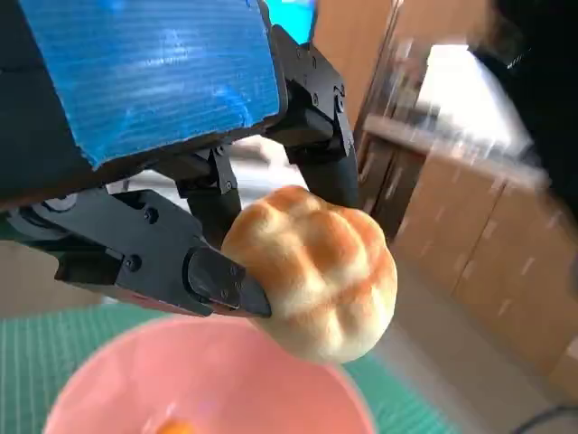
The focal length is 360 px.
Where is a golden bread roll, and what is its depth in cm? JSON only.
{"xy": [318, 255], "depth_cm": 13.4}
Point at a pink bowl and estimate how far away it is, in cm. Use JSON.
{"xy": [213, 374], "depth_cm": 28.5}
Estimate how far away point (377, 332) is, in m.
0.139
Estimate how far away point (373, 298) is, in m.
0.138
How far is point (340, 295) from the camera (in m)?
0.135
